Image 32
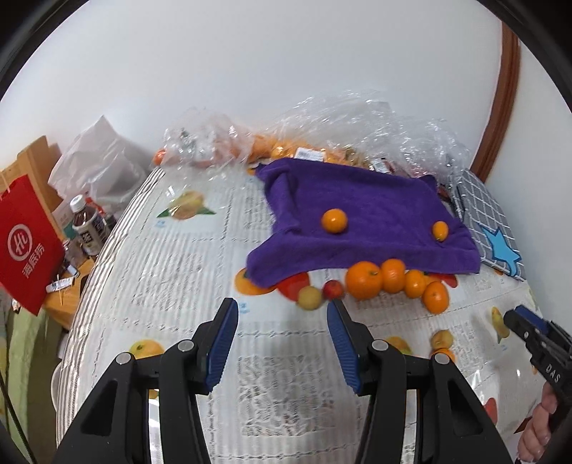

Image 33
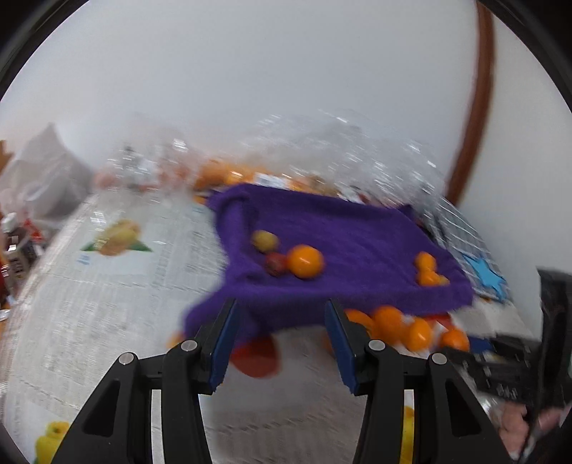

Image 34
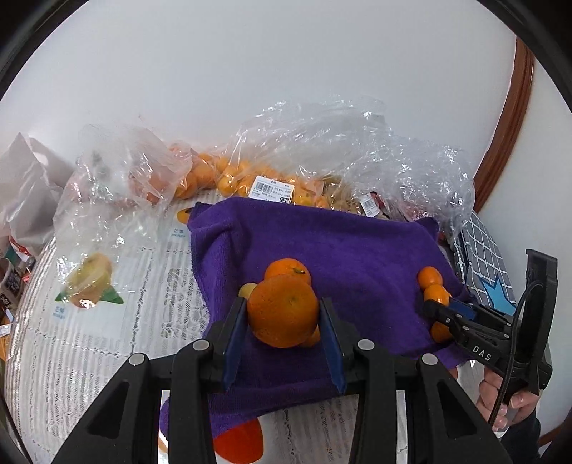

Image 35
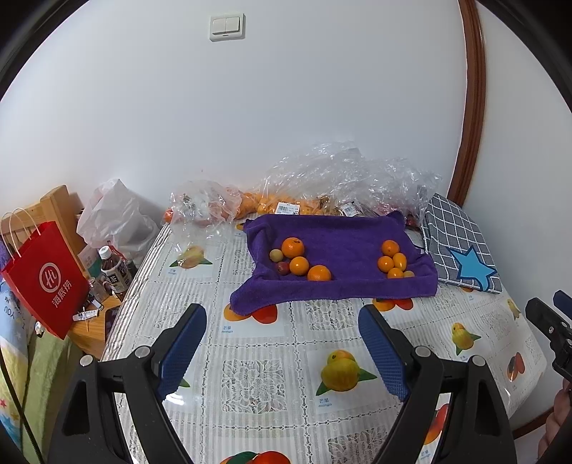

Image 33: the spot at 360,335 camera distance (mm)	83
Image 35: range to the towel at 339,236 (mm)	496
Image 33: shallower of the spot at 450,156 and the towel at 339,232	towel at 339,232
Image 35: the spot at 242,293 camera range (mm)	321
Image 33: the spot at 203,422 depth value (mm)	98
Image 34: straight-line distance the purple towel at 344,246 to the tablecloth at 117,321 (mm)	276
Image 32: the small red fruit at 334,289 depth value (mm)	218
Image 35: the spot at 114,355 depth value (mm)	234
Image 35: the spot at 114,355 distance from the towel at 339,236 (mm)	509
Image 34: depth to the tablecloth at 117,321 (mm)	146
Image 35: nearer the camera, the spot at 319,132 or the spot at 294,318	spot at 294,318
